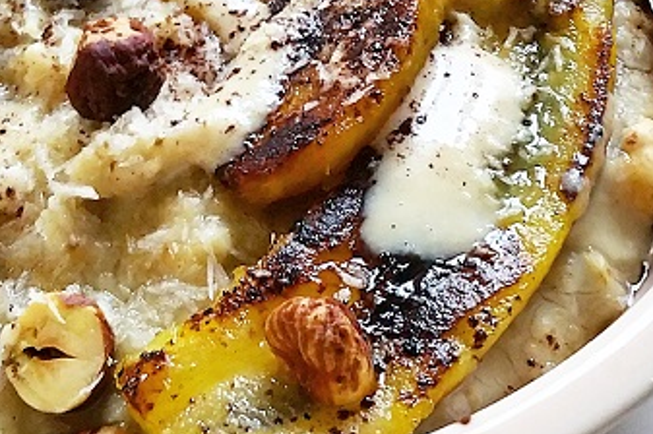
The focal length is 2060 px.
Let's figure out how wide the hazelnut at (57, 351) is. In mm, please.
12 mm
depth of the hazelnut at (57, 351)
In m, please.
0.229 m
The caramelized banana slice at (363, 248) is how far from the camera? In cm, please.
23.6 cm
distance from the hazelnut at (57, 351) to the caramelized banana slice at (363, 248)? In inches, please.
1.4 in
